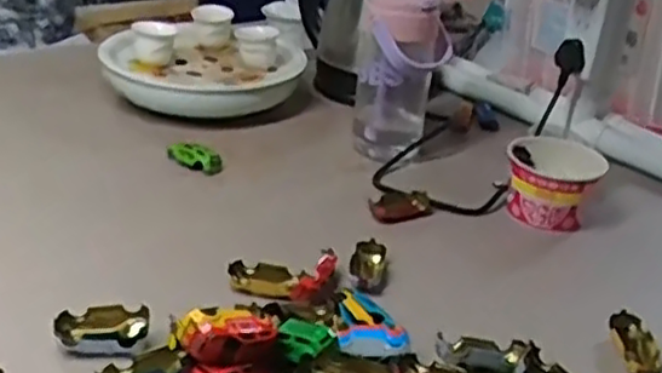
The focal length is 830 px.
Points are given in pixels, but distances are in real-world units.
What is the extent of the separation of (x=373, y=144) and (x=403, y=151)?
0.035m

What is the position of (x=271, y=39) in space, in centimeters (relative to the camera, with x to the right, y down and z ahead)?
(-7.2, -17.9, 100.8)

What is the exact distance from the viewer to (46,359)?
0.580m

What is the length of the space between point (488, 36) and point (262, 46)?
1.155 feet

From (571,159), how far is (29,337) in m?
0.515

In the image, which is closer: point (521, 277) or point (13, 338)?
point (13, 338)

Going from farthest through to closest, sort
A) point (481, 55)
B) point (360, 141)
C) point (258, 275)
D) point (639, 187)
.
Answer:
point (481, 55) > point (360, 141) > point (639, 187) > point (258, 275)

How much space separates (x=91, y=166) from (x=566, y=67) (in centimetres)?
52.9

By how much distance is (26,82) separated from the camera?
3.218ft

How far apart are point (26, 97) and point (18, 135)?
0.279 ft

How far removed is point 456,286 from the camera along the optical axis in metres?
0.728

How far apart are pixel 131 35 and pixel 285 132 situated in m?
0.225

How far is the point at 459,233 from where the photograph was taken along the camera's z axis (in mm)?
787

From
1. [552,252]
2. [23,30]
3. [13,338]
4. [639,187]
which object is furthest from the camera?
[23,30]

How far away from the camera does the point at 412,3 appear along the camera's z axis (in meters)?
0.839

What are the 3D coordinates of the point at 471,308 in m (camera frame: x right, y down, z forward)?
(0.120, 0.104, 0.702)

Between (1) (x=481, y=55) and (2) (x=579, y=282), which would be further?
(1) (x=481, y=55)

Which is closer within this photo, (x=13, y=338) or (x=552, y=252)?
(x=13, y=338)

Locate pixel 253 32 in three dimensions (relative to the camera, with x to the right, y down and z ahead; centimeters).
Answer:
(-9.5, -18.9, 101.3)

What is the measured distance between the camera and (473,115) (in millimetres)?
1027

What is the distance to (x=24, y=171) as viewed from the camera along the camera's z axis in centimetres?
82.4

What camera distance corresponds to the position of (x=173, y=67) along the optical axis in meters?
1.012

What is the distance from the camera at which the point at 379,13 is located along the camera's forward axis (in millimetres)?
845
